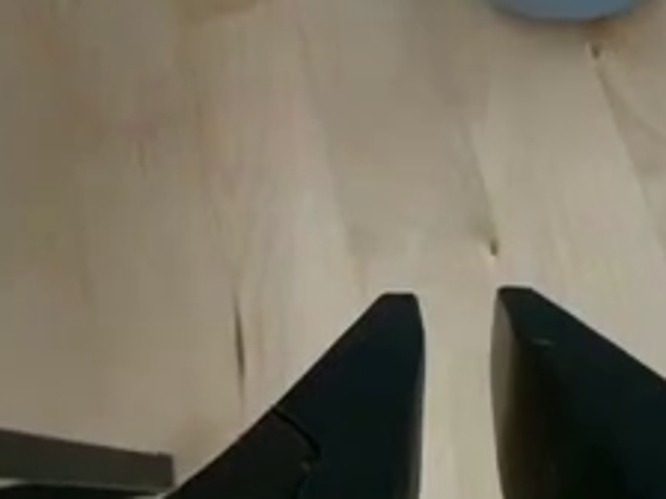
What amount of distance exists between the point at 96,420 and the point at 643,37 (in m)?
0.22

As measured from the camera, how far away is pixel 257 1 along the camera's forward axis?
0.35m

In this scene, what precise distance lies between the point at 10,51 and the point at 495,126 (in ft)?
0.62

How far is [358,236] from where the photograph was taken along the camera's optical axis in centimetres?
31.8

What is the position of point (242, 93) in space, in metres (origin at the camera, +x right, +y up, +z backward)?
(-0.032, 0.056, -0.342)

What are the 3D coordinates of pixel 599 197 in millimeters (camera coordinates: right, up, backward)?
(84, 17, -303)

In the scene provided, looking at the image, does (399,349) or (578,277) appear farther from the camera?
(578,277)

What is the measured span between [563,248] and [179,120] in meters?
0.14

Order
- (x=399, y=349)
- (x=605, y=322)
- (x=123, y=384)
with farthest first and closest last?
(x=123, y=384) → (x=605, y=322) → (x=399, y=349)

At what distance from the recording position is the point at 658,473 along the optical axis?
0.07m

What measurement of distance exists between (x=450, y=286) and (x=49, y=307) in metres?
0.14

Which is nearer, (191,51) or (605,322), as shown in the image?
(605,322)

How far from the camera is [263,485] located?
0.07 meters

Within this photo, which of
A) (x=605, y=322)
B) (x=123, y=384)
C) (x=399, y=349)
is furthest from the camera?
(x=123, y=384)

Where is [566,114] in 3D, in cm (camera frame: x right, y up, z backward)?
(7.7, 4.5, -31.3)

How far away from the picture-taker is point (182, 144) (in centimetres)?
34.2

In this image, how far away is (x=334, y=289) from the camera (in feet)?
1.03

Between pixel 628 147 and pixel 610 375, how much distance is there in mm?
235

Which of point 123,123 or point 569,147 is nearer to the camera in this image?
point 569,147

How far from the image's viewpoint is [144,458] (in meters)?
0.29

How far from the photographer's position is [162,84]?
0.35 m

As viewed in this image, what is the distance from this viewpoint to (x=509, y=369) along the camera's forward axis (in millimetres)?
94

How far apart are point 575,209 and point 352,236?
0.237ft
